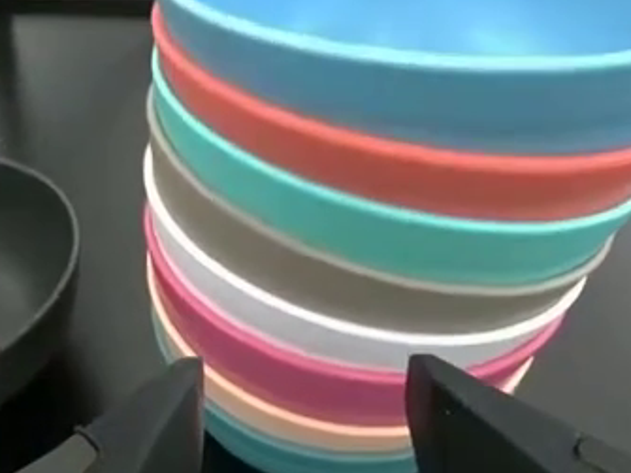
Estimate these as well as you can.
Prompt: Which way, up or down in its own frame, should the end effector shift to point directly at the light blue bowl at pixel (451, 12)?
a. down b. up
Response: b

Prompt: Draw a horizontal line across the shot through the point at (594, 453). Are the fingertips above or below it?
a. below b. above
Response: b

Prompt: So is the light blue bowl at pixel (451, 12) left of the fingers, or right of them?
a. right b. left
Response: a

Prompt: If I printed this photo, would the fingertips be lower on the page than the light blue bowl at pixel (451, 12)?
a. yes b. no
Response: a

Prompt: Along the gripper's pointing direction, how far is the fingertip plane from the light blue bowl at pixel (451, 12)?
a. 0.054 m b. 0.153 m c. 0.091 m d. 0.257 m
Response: b

